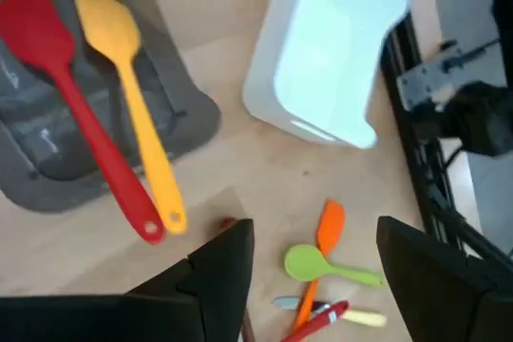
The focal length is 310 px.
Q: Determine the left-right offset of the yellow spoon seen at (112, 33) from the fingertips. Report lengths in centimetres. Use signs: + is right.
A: -14.7
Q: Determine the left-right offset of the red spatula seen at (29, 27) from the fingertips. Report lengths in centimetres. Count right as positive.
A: -19.2
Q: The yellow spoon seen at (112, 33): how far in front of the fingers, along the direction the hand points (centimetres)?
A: 16.8
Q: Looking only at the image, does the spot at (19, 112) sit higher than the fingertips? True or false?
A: true
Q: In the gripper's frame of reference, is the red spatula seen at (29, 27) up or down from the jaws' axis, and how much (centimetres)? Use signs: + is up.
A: 8.0
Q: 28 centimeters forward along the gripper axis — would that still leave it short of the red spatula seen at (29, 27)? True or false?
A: false
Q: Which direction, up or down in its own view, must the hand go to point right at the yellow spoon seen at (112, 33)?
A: up
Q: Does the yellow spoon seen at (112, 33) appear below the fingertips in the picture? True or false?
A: false
